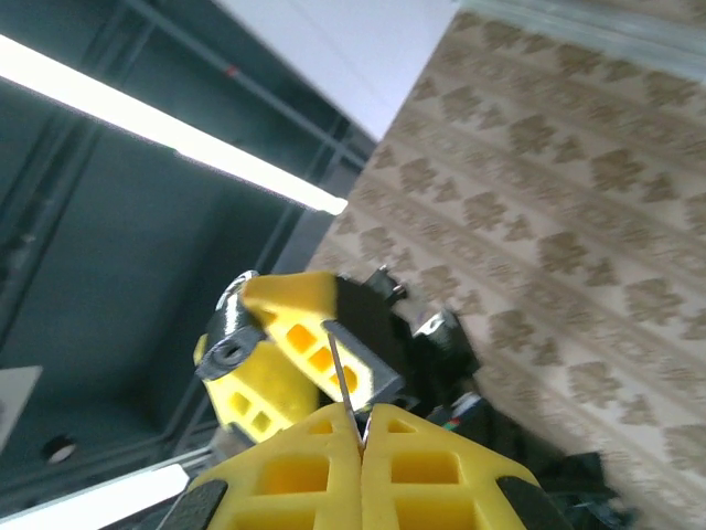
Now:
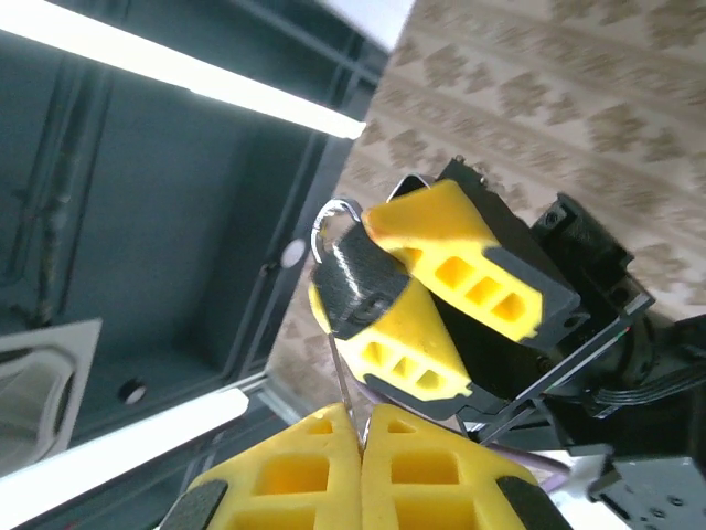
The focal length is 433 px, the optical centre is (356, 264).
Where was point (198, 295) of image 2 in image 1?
[150, 348]
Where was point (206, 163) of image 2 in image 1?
[181, 218]
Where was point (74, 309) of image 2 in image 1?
[13, 351]
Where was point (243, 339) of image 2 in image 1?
[191, 400]
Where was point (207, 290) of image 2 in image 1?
[161, 345]
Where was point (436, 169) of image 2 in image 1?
[400, 266]
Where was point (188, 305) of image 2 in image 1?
[138, 358]
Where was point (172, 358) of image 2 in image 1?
[111, 414]
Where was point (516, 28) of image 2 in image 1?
[482, 153]
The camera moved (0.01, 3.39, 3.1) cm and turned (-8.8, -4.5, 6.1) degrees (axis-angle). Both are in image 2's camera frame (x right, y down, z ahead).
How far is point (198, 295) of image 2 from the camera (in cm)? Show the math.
In image 1: (150, 348)
Lens distortion: small
Corrected for the turn = (150, 348) rotated by (8.8, 4.5, -6.1) degrees = (200, 297)
Disparity in x = 200 - 198 = 2 px, too small to triangulate
Estimated depth ≈ 353.3 cm
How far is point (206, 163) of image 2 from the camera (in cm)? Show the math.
In image 1: (181, 218)
Lens distortion: small
Corrected for the turn = (181, 218) rotated by (8.8, 4.5, -6.1) degrees = (208, 169)
Disparity in y = 169 - 163 = 6 px, too small to triangulate
Estimated depth ≈ 293.3 cm
